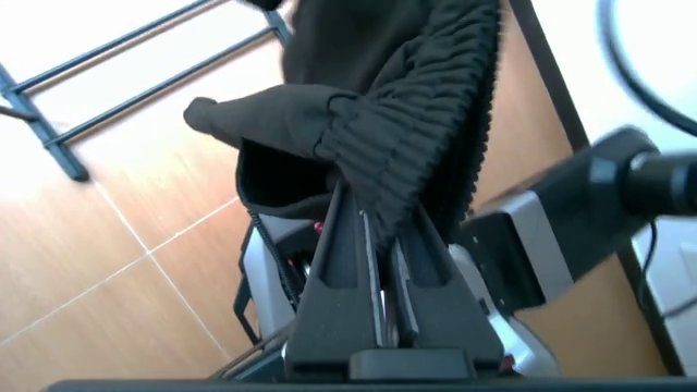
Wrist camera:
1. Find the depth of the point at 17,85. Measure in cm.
108.1
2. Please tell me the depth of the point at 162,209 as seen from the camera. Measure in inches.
48.4
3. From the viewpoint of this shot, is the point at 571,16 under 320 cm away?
Yes.
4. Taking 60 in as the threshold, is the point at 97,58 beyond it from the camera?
No.
